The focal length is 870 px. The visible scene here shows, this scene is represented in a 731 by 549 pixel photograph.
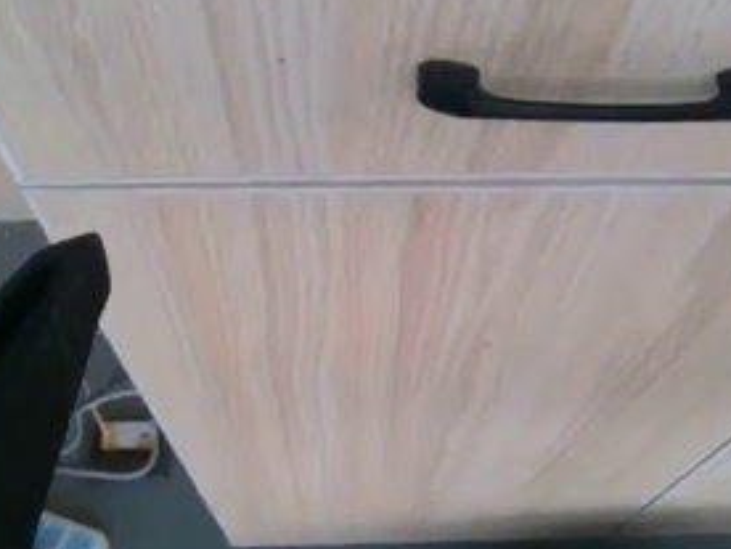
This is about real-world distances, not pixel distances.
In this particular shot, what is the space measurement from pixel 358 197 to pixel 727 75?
148mm

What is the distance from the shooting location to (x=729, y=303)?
466mm

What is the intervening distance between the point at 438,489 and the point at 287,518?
0.525 feet

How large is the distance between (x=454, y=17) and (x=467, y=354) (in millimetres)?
264

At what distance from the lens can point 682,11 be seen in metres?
0.28

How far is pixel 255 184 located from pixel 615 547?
2.534ft

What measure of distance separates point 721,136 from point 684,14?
7.3 centimetres

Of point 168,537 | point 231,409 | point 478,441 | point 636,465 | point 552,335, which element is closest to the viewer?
point 552,335

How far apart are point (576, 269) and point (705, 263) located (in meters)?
0.06

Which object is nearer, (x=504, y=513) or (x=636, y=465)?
(x=636, y=465)

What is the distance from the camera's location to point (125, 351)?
49.2 cm

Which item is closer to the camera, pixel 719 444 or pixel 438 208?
pixel 438 208

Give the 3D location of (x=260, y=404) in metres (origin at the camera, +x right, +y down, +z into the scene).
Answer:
(-0.066, 0.083, 0.567)

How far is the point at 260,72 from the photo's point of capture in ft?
0.99

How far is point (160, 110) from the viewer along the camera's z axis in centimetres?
31.7

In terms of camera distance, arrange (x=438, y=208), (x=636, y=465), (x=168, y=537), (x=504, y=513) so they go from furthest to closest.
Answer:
(x=168, y=537) > (x=504, y=513) > (x=636, y=465) > (x=438, y=208)

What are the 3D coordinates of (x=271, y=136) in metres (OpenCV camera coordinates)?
(-0.034, -0.052, 0.332)

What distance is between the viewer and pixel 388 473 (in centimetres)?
71.2

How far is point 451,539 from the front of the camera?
3.124 feet

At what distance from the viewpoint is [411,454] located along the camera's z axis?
0.67 m

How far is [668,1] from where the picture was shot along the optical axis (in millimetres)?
278

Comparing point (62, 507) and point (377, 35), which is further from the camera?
point (62, 507)

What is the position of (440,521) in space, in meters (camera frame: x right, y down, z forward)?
(0.077, 0.244, 0.871)
